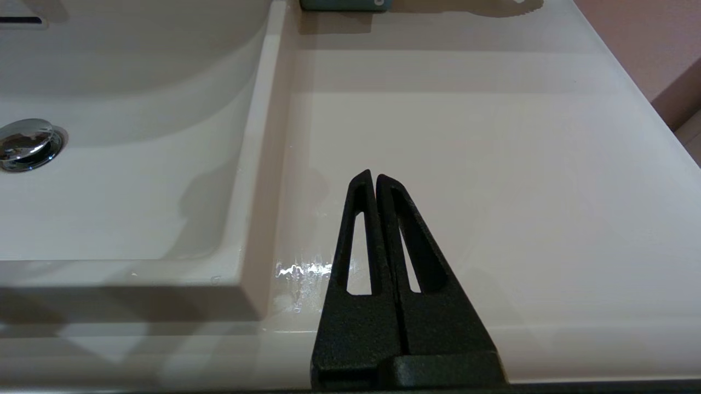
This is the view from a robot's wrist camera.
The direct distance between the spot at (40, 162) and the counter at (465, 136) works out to 18 inches.
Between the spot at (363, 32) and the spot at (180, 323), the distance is 14 inches.
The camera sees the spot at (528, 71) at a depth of 15 inches.
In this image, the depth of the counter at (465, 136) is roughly 13 inches.
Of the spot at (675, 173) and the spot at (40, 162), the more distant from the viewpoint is the spot at (40, 162).
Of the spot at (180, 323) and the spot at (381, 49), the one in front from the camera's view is the spot at (180, 323).
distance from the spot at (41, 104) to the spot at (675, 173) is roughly 27 inches
